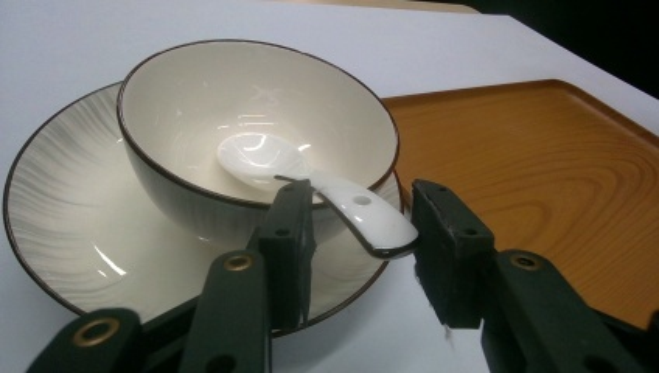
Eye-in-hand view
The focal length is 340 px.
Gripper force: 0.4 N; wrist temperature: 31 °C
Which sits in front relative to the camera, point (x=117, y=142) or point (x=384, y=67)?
Point (x=117, y=142).
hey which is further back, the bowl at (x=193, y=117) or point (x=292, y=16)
Point (x=292, y=16).
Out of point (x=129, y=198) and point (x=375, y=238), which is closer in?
Point (x=375, y=238).
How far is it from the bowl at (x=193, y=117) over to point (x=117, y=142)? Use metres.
About 0.053 m.
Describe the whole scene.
A cream bowl with a dark rim sits on a matching plate, with a white spoon resting inside it. A brown wood-grain tray lies to the right on a white surface. Two dark gripper fingers reach in from the bottom, on either side of the spoon's handle.
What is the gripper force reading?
0.4 N
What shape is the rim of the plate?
Round
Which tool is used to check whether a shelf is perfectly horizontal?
A spirit level
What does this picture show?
A robot gripper's dark jaws are positioned around the handle of a white spoon resting in a bowl, which sits on a plate beside a brown tray.
